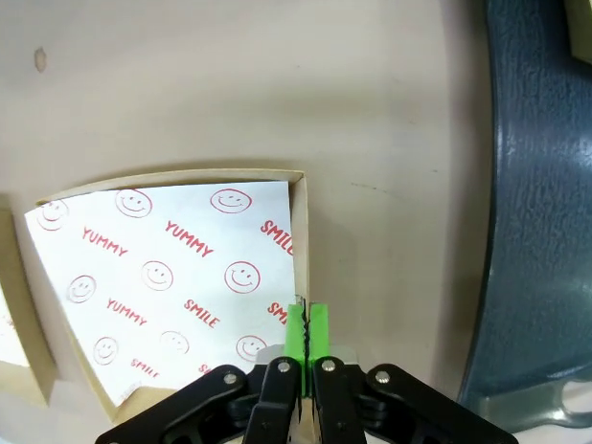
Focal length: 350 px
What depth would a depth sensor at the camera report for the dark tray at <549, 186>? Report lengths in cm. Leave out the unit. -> 14.7
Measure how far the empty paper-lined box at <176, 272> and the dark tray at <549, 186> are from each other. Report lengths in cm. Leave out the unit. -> 19.9
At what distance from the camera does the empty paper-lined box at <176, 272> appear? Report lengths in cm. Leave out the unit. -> 16.7
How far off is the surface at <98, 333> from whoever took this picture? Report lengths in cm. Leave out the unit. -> 16.7
